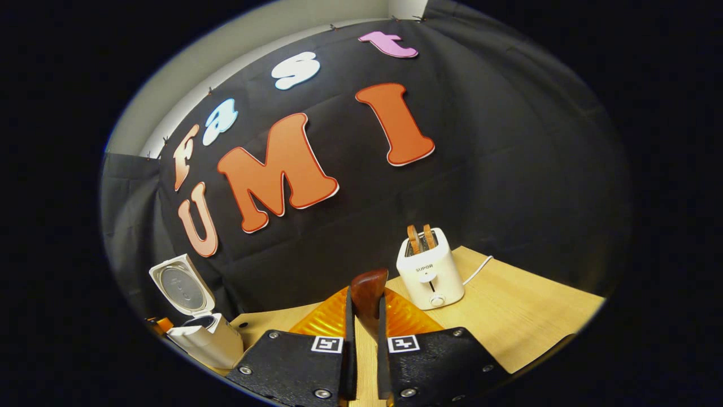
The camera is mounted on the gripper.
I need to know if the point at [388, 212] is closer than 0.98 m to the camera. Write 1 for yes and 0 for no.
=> 1
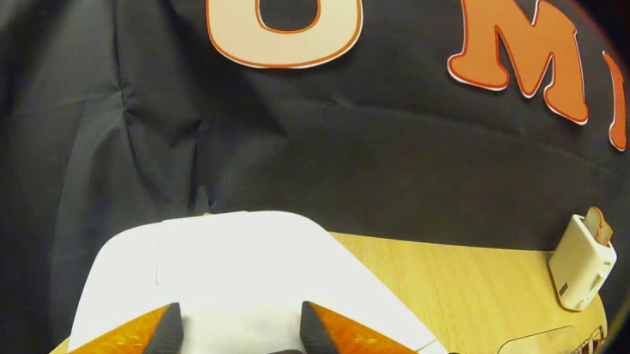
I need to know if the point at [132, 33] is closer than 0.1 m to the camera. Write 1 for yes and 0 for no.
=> 0
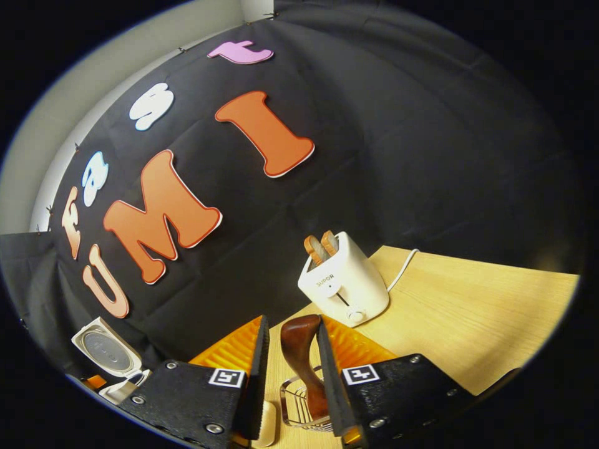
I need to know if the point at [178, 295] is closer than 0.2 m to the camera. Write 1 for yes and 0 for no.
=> 0
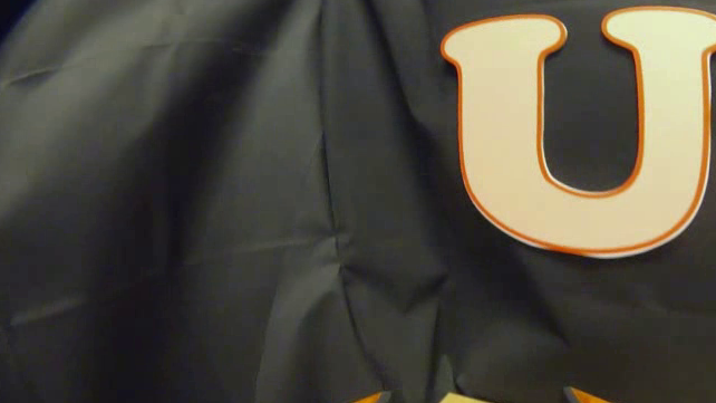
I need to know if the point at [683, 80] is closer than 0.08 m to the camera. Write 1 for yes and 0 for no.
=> 0
